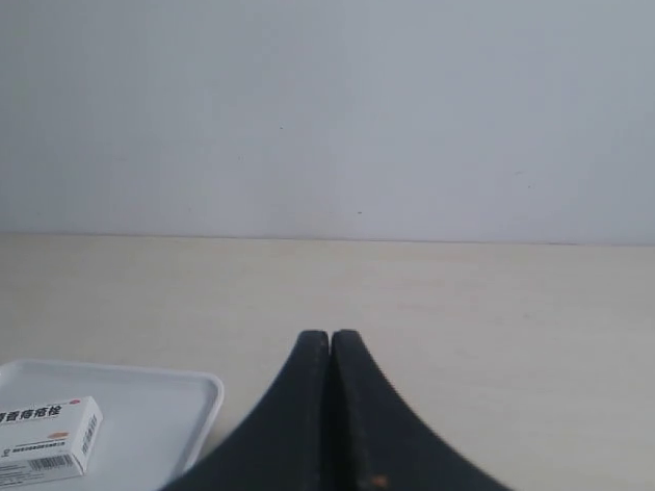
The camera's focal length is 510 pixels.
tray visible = Yep
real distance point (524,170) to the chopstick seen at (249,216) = Not in frame
